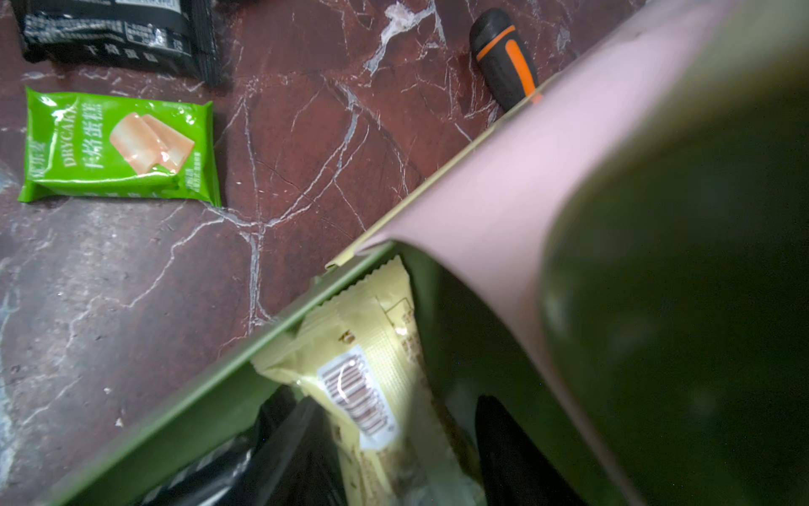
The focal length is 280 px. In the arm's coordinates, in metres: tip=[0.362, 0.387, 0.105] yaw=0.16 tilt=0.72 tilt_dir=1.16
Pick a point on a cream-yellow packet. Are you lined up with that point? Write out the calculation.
Cream-yellow packet: at (363, 372)
Going straight down, the gripper lands at: (399, 411)
Error right in the picture: about -0.016 m
Error up in the picture: about 0.015 m
Picture right, in the arm's axes = (cos(yaw), sin(yaw)) = (cos(0.16), sin(0.16)) = (0.987, 0.159)
Picture up, in the arm's axes = (-sin(yaw), cos(yaw)) = (-0.159, 0.987)
Move = error right * picture right + error up * picture up = -0.016 * (0.987, 0.159) + 0.015 * (-0.159, 0.987) = (-0.018, 0.012) m
Goal = tip + move = (0.362, 0.387) + (-0.018, 0.012) = (0.344, 0.399) m
Distance to move = sqrt((-0.018)^2 + 0.012^2) = 0.022 m
Lined up (within 0.02 m)? 0.022 >= 0.02, so no
